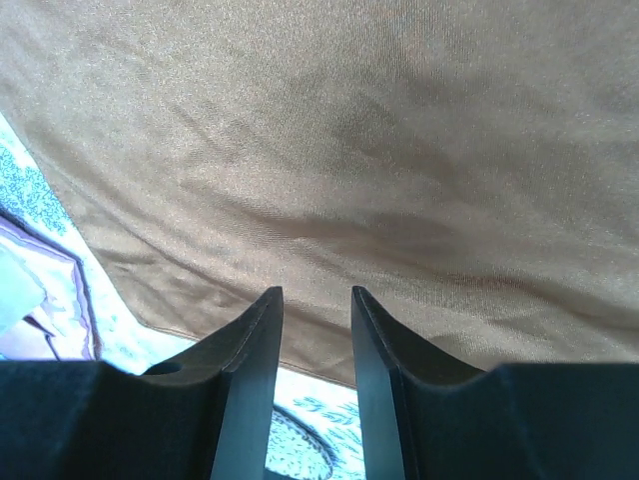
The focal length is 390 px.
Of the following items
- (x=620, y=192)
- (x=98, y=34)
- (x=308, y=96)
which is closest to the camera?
(x=620, y=192)

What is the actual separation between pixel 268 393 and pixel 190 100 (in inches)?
4.57

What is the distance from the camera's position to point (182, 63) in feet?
0.484

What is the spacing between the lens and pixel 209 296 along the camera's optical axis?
0.242m

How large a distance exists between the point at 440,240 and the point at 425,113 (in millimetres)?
49

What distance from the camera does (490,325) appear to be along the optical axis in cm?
16.3

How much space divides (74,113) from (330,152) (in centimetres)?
13.7

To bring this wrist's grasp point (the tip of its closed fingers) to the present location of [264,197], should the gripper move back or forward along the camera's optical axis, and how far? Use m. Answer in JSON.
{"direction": "forward", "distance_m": 0.023}

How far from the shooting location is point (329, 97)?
0.131 meters

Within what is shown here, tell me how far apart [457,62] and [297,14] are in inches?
2.00

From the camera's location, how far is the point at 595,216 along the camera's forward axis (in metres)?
0.119

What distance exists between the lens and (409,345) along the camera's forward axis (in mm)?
88

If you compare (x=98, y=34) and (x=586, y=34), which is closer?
(x=586, y=34)

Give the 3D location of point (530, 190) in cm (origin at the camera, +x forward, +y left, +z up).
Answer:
(12.3, -6.6, 1.7)

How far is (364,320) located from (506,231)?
6.4 cm

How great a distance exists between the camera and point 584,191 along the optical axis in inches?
4.57

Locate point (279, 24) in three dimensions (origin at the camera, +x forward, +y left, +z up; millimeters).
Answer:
(124, 13, 70)

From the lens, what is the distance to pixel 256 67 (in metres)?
0.136

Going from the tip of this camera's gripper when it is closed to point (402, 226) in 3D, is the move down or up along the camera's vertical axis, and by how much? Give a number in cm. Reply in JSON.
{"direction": "up", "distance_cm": 2.6}

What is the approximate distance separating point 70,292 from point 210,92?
227 millimetres

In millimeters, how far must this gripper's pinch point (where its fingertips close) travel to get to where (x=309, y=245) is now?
35

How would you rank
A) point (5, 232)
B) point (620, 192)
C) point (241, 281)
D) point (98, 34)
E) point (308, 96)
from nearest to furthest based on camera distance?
point (620, 192) → point (308, 96) → point (98, 34) → point (241, 281) → point (5, 232)

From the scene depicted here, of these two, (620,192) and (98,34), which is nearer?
(620,192)

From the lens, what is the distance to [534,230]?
13.0 cm

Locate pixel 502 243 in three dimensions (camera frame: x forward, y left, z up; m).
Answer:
(0.138, -0.065, 0.000)

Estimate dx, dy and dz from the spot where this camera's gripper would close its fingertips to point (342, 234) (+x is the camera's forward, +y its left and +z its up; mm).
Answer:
(17, -11, 23)

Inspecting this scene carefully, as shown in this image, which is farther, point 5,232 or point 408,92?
point 5,232
